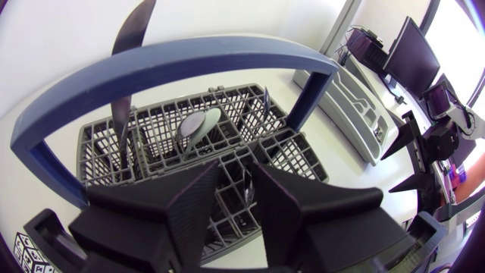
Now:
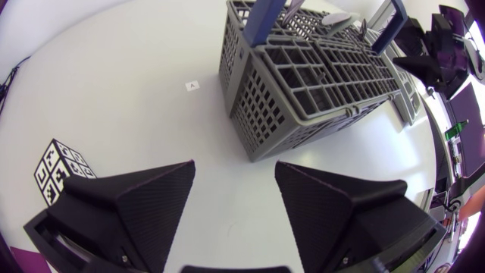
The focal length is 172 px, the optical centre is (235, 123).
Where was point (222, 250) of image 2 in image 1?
out of view
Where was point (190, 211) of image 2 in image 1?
out of view
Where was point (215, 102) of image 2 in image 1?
hidden
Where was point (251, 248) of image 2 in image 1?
out of view
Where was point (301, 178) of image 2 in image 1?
on the gripper
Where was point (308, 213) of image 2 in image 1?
on the gripper
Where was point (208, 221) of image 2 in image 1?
out of view
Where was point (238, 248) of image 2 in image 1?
out of view
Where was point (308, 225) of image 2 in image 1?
on the gripper
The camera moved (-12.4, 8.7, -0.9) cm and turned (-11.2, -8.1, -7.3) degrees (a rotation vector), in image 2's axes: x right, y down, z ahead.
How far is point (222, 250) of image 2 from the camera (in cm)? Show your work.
Match in image 1: out of view, so can't triangulate
Depth by eye ≈ 15.2 cm
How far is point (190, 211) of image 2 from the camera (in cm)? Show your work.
Match in image 1: out of view, so can't triangulate
Depth by eye ≈ 16.6 cm
